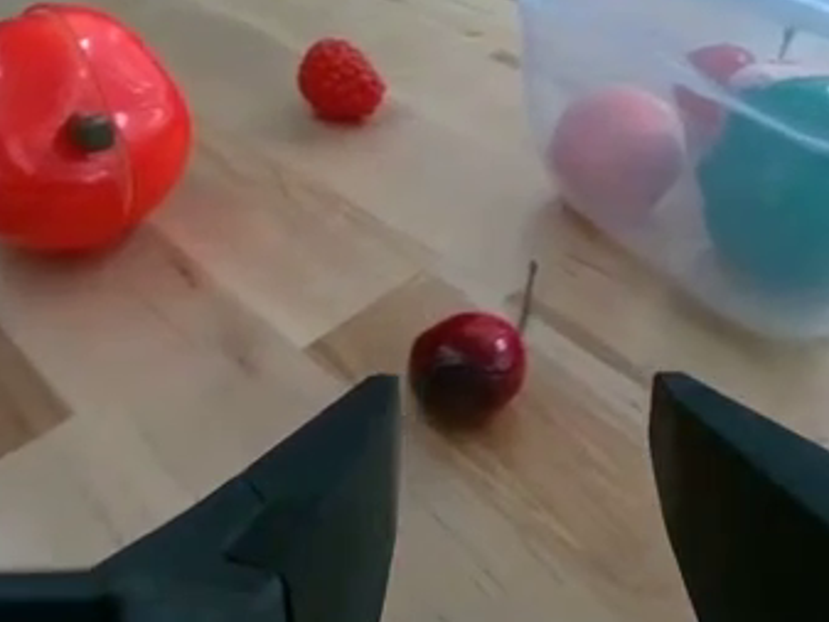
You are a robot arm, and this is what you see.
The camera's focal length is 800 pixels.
1. If the strawberry near 338,79 and the cherry near 471,350 were towed in a line straight toward the camera, would the strawberry near 338,79 be in front? Return JSON.
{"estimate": "no"}
2. Compared with the cherry near 471,350, does the strawberry near 338,79 have more room between it and the photo's top edge? Return JSON.
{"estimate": "no"}
3. If the photo is flipped horizontally, on which side of the tomato near 60,124 would the cherry near 471,350 appear: left or right? Return JSON.
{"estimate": "left"}
4. If the cherry near 471,350 and the strawberry near 338,79 swapped places, would the cherry near 471,350 end up farther from the camera than it is now? Return JSON.
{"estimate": "yes"}
5. From which side of the photo should a sideways-moving cover start so that the strawberry near 338,79 stays visible longer than the cherry near 471,350, left or right? Return JSON.
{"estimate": "right"}
6. If the gripper were directly over the strawberry near 338,79 but should be over the tomato near 60,124, which way should it shift to correct the error, right or left? Return JSON.
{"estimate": "left"}
